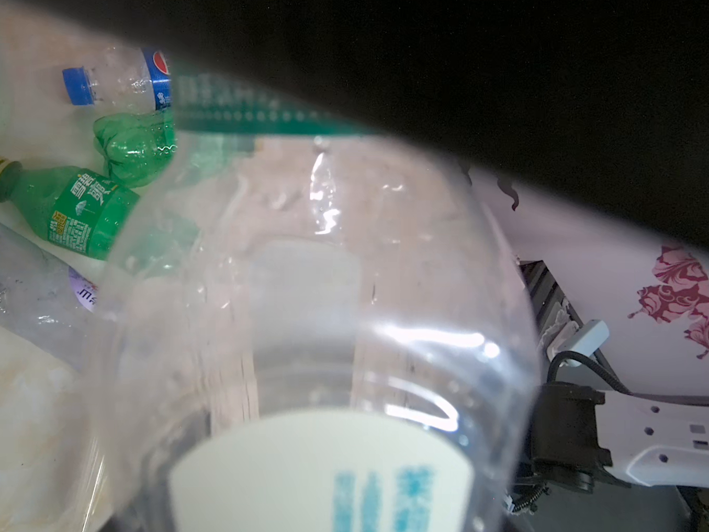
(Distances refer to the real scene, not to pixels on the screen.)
The direct distance between the point at (x=566, y=248) and the point at (x=386, y=443) works out to 27.3 inches.
The direct distance between the point at (x=54, y=229) and the point at (x=79, y=21) works out to 9.9 inches.
The direct distance between the point at (x=26, y=245) and the point at (x=697, y=241) works out to 13.3 inches.
Seen from the camera, the point at (x=697, y=241) lies at a depth of 2.1 inches.
The point at (x=186, y=444) appears at a camera distance of 5.5 inches.
In camera coordinates, the point at (x=26, y=245) has a depth of 9.0 inches.
The camera sees the point at (x=79, y=21) at a depth of 2.1 inches.
